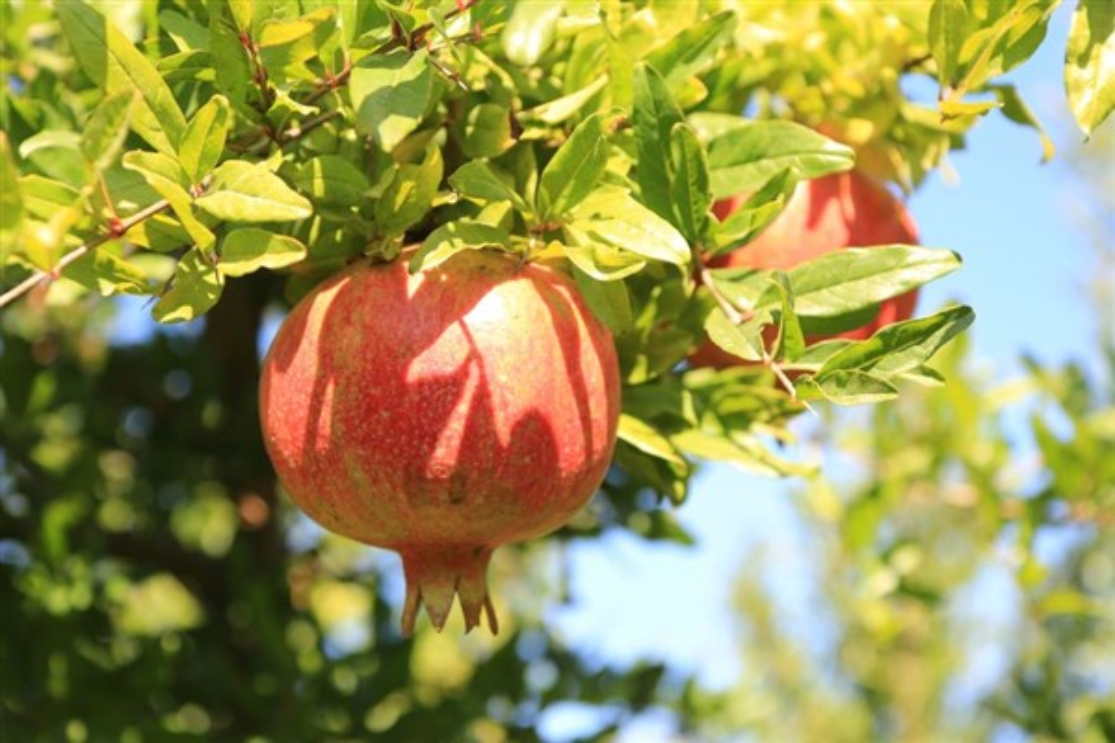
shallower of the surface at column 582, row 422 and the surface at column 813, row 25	the surface at column 582, row 422
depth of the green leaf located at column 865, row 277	614 millimeters
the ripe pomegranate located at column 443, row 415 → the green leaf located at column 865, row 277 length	130 millimeters
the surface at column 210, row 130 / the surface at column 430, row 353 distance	76 millimeters
